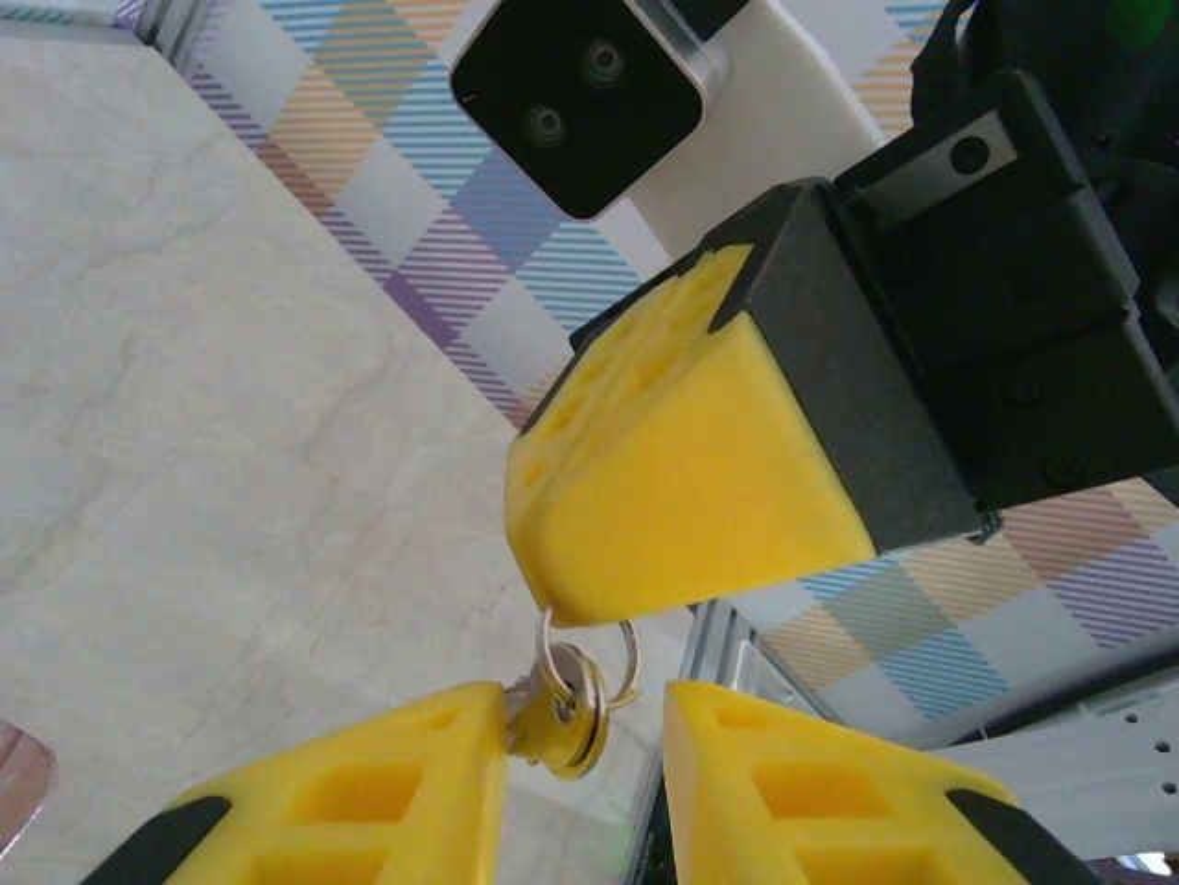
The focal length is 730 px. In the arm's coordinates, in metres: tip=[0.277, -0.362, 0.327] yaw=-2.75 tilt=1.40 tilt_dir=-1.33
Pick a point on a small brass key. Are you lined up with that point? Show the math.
Small brass key: pixel (555, 725)
Spot straight below the gripper: (585, 718)
Error right in the image ≈ -0.004 m
Error up in the image ≈ -0.002 m
Image right, in the arm's axes = (cos(yaw), sin(yaw)) = (cos(-2.75), sin(-2.75)) = (-0.924, -0.382)
Image up, in the arm's axes = (-sin(yaw), cos(yaw)) = (0.382, -0.924)
Move = error right × image right + error up × image up = -0.004 × (-0.924, -0.382) + (-0.002) × (0.382, -0.924) = (0.003, 0.003) m
Target = tip + move = (0.277, -0.362) + (0.003, 0.003) = (0.280, -0.359) m
Distance to move = √(0.003² + 0.003²) = 0.004 m
Lined up (within 0.02 m)? 0.004 < 0.02, so yes
